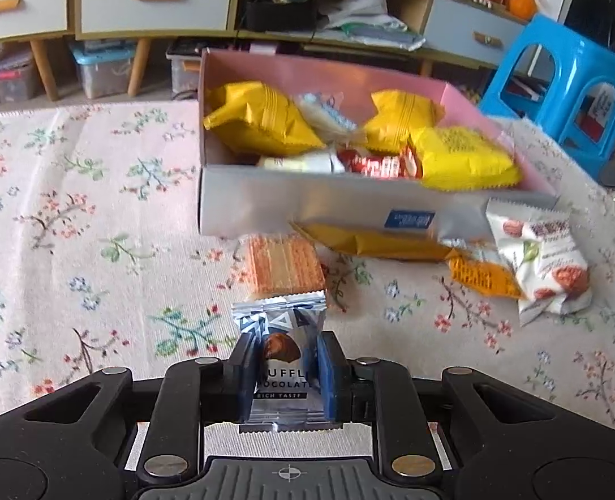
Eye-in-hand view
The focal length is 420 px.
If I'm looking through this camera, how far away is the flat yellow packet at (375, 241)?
0.220 meters
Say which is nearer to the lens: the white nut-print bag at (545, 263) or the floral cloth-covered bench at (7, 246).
the floral cloth-covered bench
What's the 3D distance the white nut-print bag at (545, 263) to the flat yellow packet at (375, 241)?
0.115 meters
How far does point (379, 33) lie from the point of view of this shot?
1.024 meters
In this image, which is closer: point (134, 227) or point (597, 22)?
point (134, 227)
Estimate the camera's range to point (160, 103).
0.345 meters
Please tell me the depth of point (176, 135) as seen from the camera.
0.312 meters
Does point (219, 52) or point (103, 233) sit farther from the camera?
point (219, 52)
